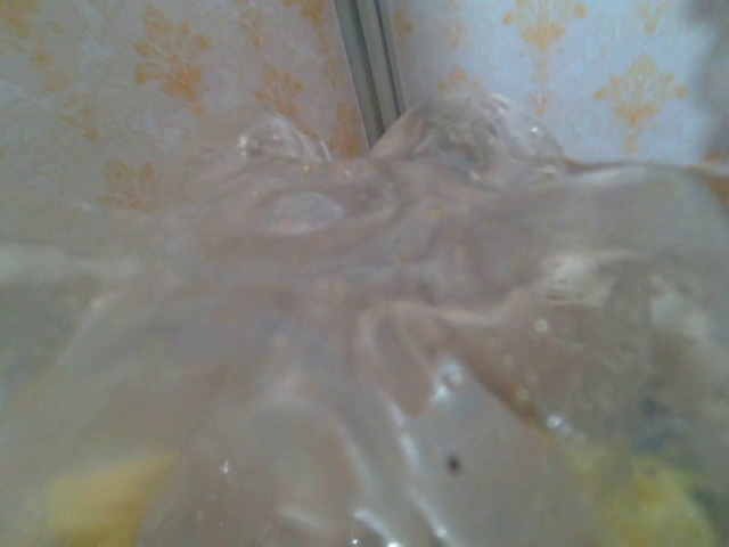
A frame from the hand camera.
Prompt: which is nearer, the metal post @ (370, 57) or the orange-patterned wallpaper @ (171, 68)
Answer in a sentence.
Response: The orange-patterned wallpaper is closer to the camera.

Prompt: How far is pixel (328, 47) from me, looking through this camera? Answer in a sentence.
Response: The depth is 15.1 inches.

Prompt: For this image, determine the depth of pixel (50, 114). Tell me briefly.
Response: Around 8.8 inches.

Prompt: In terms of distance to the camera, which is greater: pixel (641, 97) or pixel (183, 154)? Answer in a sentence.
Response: I'd go with pixel (641, 97).

